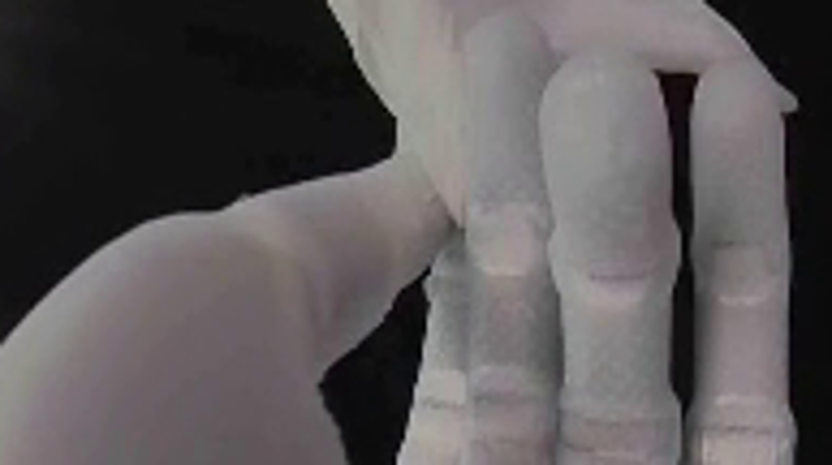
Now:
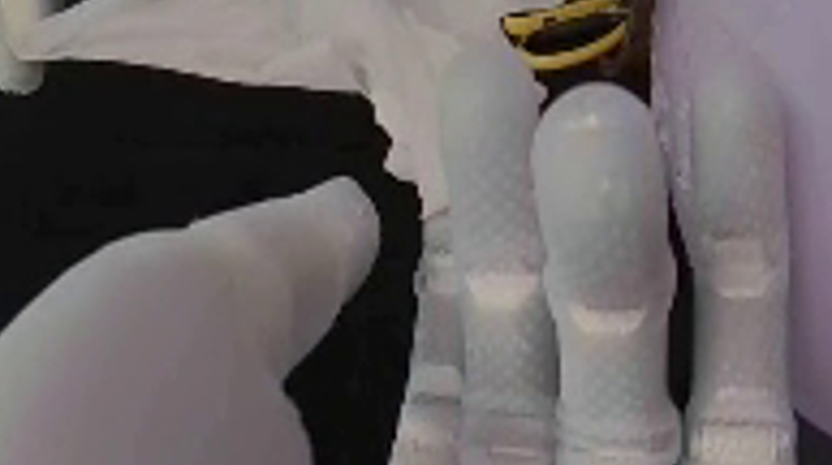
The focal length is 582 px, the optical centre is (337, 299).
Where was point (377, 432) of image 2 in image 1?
hidden
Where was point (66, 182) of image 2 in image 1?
out of view
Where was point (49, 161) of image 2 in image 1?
out of view
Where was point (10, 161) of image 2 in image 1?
out of view
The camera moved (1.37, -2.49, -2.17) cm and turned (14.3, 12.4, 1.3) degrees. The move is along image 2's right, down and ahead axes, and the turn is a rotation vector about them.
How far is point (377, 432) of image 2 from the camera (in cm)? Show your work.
Same point in image 1: hidden, so can't triangulate
Depth by eye ≈ 64.9 cm
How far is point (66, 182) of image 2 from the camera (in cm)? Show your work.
Same point in image 1: out of view, so can't triangulate
Depth by eye ≈ 90.2 cm
